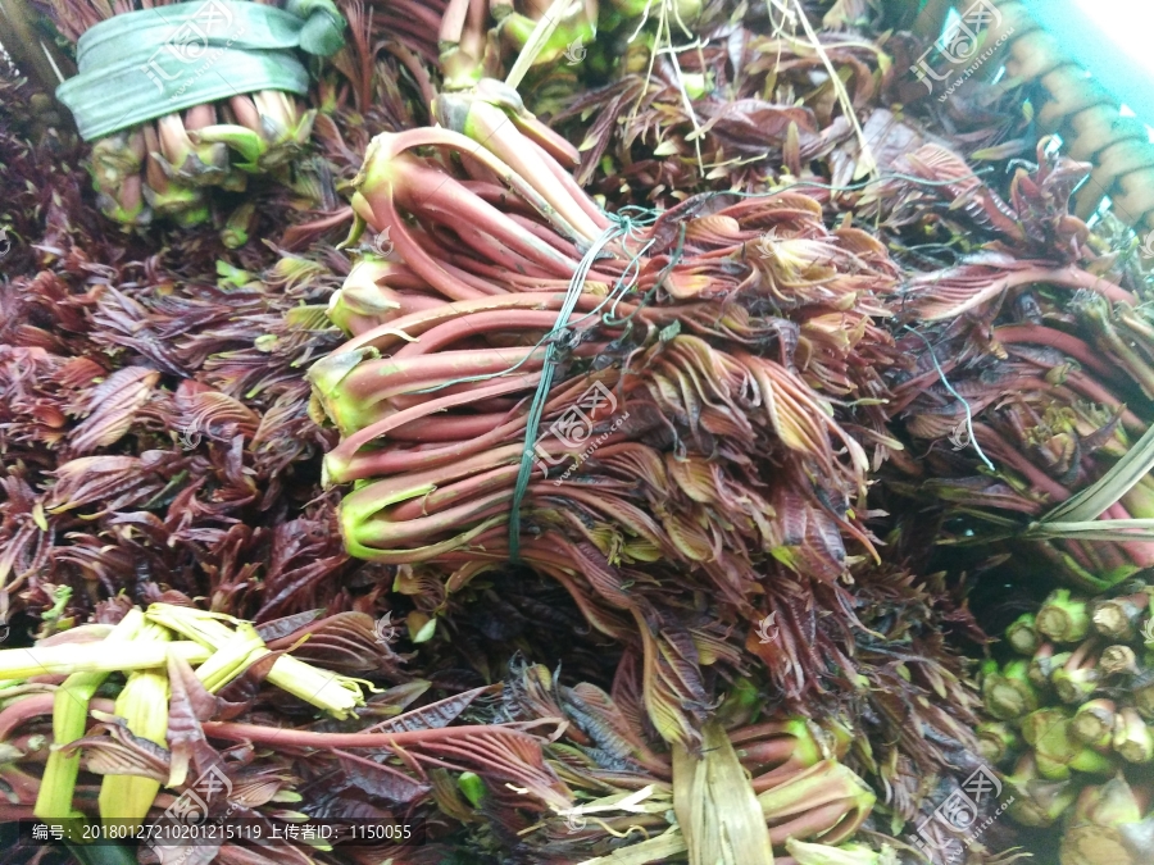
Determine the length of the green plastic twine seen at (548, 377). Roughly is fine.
9 cm

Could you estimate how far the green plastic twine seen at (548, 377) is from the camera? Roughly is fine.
21 cm

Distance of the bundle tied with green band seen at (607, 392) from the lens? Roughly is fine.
21 cm

